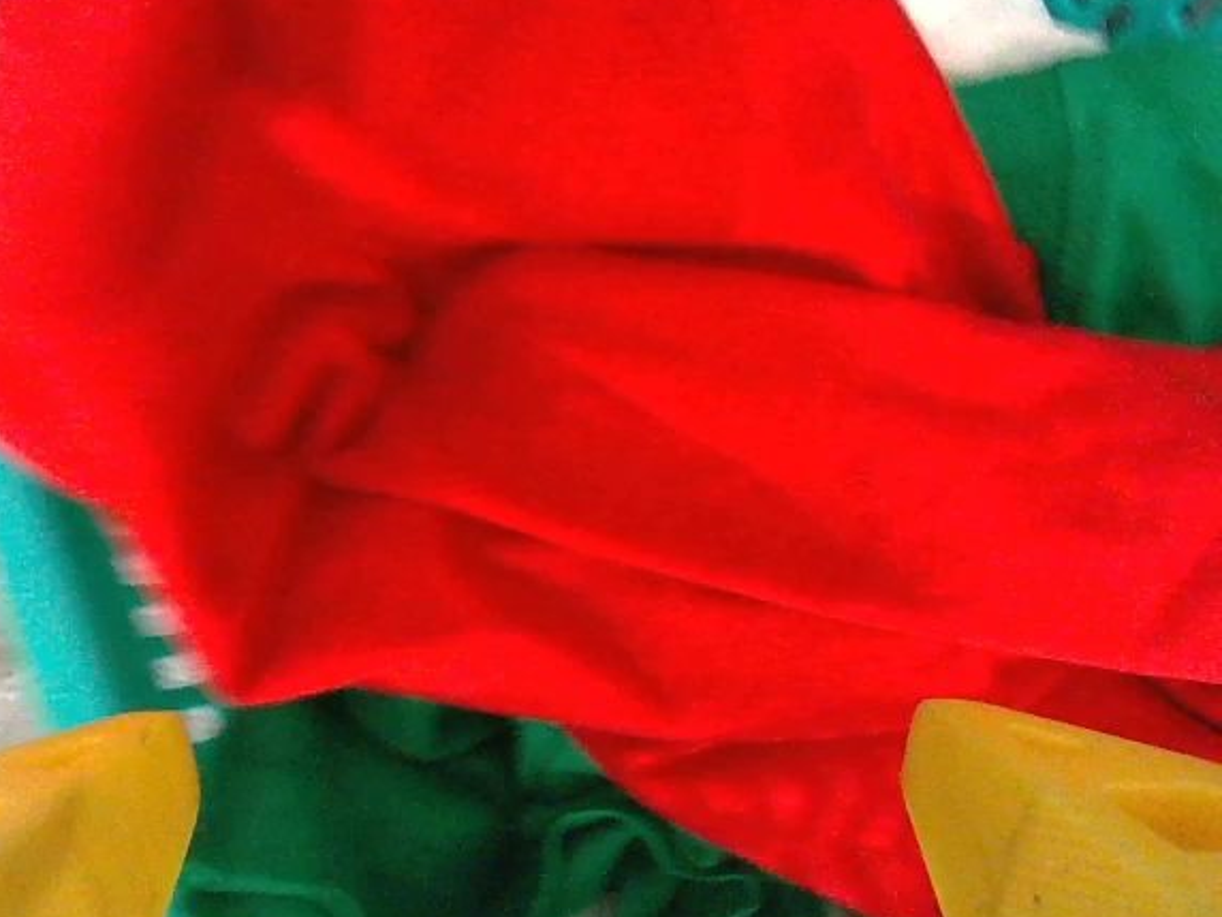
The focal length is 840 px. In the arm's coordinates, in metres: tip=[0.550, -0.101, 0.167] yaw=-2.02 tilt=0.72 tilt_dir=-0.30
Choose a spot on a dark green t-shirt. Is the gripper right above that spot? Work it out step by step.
Dark green t-shirt: at (389, 836)
Spot straight below the gripper: (586, 719)
Error right in the image ≈ -0.038 m
Error up in the image ≈ -0.022 m
Image right, in the arm's axes = (cos(yaw), sin(yaw)) = (cos(-2.02), sin(-2.02)) = (-0.434, -0.901)
Image up, in the arm's axes = (-sin(yaw), cos(yaw)) = (0.901, -0.434)
Move = error right · image right + error up · image up = -0.038 · (-0.434, -0.901) + (-0.022) · (0.901, -0.434) = (-0.003, 0.044) m
Target = tip + move = (0.550, -0.101) + (-0.003, 0.044) = (0.547, -0.057) m
Length of the move = √((-0.003)² + 0.044²) = 0.044 m
Lined up (within 0.02 m)? 0.044 ≥ 0.02, so no
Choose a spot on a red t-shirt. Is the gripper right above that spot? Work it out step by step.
Red t-shirt: at (558, 409)
Spot straight below the gripper: (586, 719)
Error right in the image ≈ -0.002 m
Error up in the image ≈ 0.049 m
Image right, in the arm's axes = (cos(yaw), sin(yaw)) = (cos(-2.02), sin(-2.02)) = (-0.434, -0.901)
Image up, in the arm's axes = (-sin(yaw), cos(yaw)) = (0.901, -0.434)
Move = error right · image right + error up · image up = -0.002 · (-0.434, -0.901) + 0.049 · (0.901, -0.434) = (0.045, -0.019) m
Target = tip + move = (0.550, -0.101) + (0.045, -0.019) = (0.595, -0.120) m
Length of the move = √(0.045² + (-0.019)²) = 0.049 m
Lined up (within 0.02 m)? 0.049 ≥ 0.02, so no
